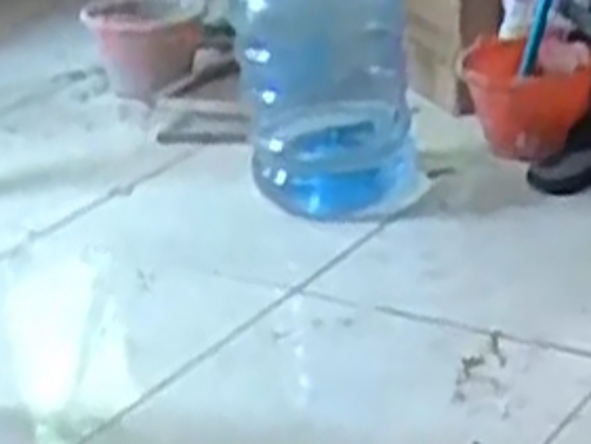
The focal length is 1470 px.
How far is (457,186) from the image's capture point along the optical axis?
206.9 cm

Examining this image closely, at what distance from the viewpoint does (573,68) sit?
83.66 inches

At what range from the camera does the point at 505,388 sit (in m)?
1.622

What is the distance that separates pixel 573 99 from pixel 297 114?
1.418 feet

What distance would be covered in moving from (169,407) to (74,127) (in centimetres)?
78.6

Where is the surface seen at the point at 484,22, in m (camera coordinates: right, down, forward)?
(0.275, -0.290, 2.122)

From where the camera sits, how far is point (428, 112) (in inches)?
83.48

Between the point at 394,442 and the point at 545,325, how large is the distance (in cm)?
25.2

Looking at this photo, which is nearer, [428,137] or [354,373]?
[354,373]

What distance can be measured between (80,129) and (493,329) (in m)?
0.868

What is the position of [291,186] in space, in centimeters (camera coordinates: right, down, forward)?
(-0.5, -4.8, 198.9)

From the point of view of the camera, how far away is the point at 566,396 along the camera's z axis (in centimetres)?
161.5

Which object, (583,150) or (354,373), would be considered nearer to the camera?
(354,373)

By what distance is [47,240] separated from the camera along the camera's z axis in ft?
6.569

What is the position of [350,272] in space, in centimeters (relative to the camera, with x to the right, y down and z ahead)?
(7.4, 6.7, 197.2)

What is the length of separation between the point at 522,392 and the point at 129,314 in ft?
2.201

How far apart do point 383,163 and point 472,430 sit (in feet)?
1.828

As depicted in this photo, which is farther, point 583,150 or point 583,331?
point 583,150

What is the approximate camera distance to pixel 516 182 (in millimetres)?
2019

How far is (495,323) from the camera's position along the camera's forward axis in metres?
1.742

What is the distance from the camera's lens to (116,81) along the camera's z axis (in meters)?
2.638
